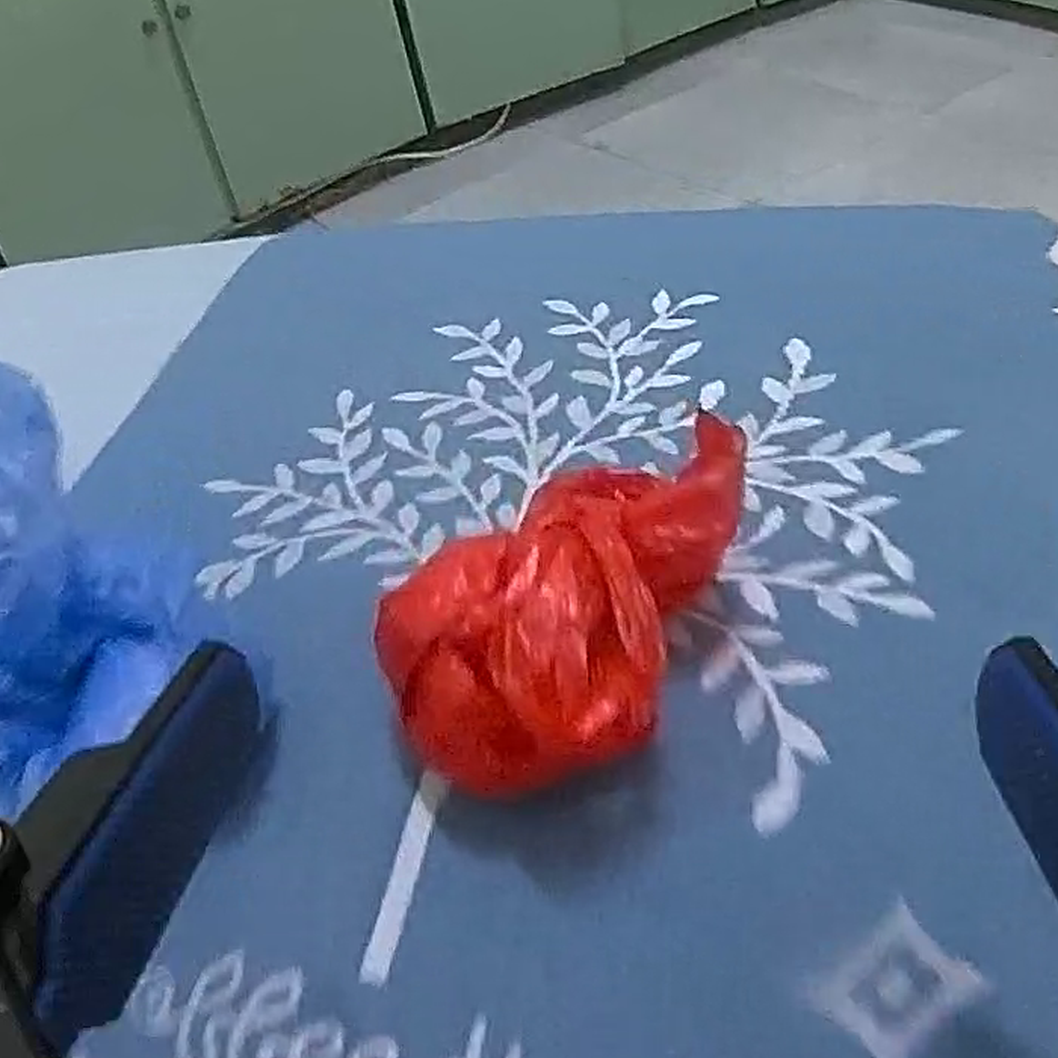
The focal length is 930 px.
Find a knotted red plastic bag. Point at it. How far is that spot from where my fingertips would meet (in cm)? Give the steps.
Where the fingertips would meet: at (629, 658), depth ≈ 12.9 cm
Knotted red plastic bag: at (520, 650), depth ≈ 15.4 cm
Forward = object depth − fingertip depth = 15.4 − 12.9 = 2.5 cm
Right of the fingertips ≈ -1.8 cm
Down from the fingertips ≈ 0.6 cm
Distance = √(forward² + right² + down²) = √(2.5² + (-1.8)² + 0.6²) = 3.1 cm
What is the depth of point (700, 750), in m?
0.173
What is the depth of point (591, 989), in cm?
13.7
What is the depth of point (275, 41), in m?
1.451
